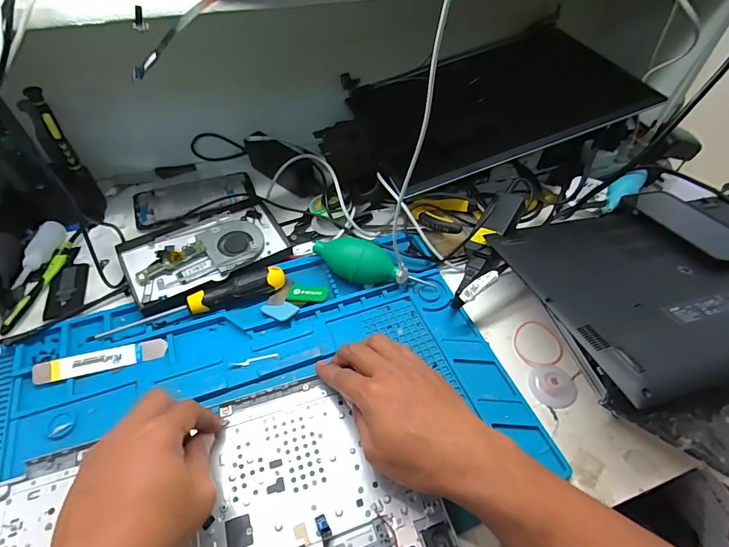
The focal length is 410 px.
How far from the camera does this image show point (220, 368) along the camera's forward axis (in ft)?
1.343

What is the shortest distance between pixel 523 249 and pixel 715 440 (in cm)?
23.5

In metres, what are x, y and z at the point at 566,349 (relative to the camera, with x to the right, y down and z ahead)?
(0.216, 0.082, 0.439)

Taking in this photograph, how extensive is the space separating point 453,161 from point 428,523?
403mm

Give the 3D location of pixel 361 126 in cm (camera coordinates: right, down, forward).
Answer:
(-0.4, -21.8, 60.9)

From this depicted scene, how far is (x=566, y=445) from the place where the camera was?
38.2 cm

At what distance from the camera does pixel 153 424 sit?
0.944 feet

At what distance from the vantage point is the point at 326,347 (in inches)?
16.84

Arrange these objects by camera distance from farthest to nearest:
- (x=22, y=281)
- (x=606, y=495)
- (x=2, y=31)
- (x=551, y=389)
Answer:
(x=22, y=281)
(x=551, y=389)
(x=606, y=495)
(x=2, y=31)

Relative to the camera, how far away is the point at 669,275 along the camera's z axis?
1.418 ft

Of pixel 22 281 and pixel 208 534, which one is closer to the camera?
pixel 208 534

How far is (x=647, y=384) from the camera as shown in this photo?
0.321 metres

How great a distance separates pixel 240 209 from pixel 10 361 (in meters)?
0.287

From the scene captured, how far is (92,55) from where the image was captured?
0.504m

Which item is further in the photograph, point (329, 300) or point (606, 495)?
point (329, 300)

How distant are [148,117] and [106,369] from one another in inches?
14.06

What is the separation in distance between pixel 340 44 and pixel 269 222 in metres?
0.289

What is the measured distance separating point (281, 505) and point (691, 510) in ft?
1.313

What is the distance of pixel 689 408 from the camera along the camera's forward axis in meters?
0.362

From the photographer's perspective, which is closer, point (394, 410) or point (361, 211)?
point (394, 410)

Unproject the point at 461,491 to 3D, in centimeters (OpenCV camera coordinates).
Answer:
(6.9, 15.3, 28.9)

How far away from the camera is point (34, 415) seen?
378 mm

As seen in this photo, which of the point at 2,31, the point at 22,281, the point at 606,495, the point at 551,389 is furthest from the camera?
the point at 22,281
